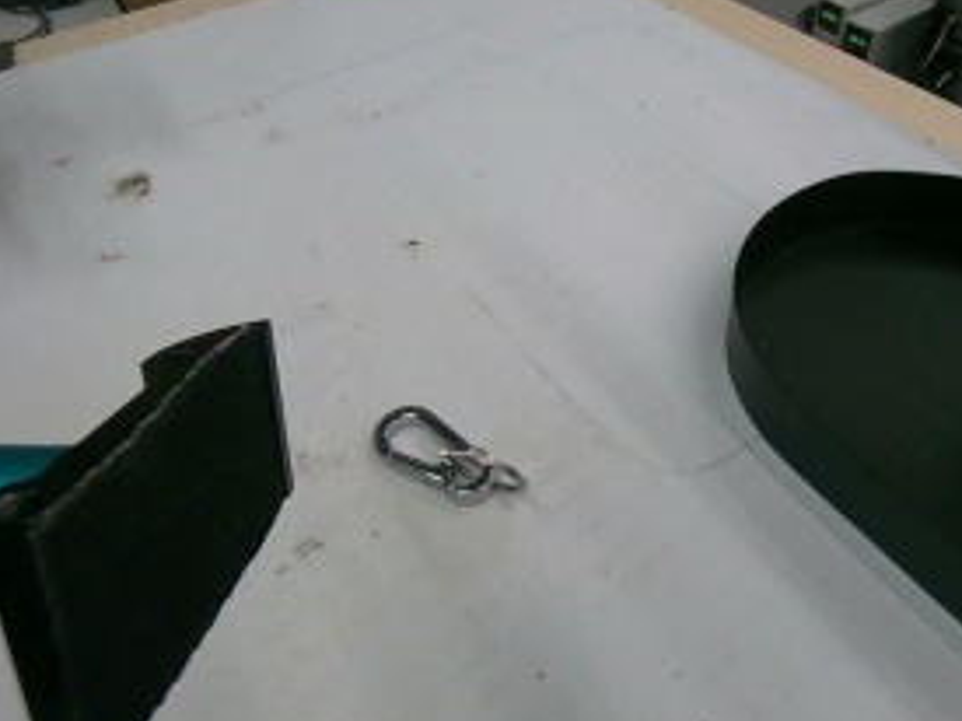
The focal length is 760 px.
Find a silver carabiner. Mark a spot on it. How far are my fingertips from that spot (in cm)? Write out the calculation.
Where the fingertips would meet: at (622, 361), depth ≈ 11.2 cm
Silver carabiner: at (467, 474), depth ≈ 25.2 cm
Forward = object depth - fingertip depth = 25.2 - 11.2 = 14.0 cm
Right of the fingertips ≈ -4.0 cm
Down from the fingertips ≈ 4.5 cm
Straight-line distance = √(forward² + right² + down²) = √(14.0² + (-4.0)² + 4.5²) = 15.2 cm
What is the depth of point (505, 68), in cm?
44.5
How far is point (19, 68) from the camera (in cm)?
47.5
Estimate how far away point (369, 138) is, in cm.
39.9
